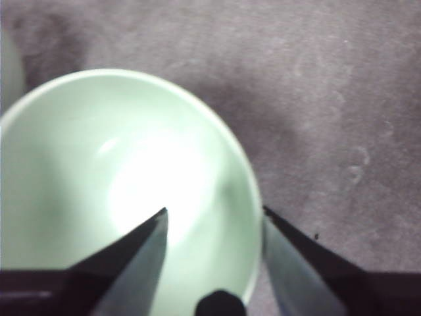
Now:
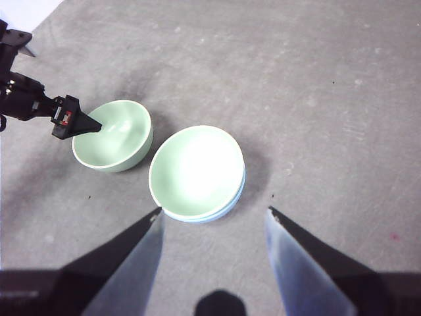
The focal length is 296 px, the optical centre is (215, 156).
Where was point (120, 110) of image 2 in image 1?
out of view
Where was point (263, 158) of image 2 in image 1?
[291, 136]
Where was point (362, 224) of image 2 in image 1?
out of view
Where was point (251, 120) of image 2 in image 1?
[261, 28]
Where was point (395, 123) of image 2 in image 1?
out of view
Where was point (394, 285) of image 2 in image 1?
on the gripper
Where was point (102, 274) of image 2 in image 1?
on the gripper
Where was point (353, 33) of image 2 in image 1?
out of view
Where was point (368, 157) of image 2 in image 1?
out of view
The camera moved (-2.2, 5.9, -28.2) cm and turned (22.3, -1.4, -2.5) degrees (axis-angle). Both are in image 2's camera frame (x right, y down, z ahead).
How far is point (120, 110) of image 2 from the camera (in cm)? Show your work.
In image 1: out of view, so can't triangulate
Estimated depth ≈ 53.0 cm
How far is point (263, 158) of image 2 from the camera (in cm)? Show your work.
In image 1: (291, 136)
Lens distortion: small
Without the rotation = (291, 136) rotated by (-22.3, 1.4, 2.5) degrees = (301, 259)
Parallax in y = 259 - 158 = 101 px
Pixels from centre = 259 - 156 = 103 px
Depth = (focal length * move down - pixels from centre * move ahead) / parallax = (296 * 5.9 - 103 * (-28.2)) / 101 = (1746.4 - (-2904.6)) / 101 = 4651 / 101 = 46.0 cm
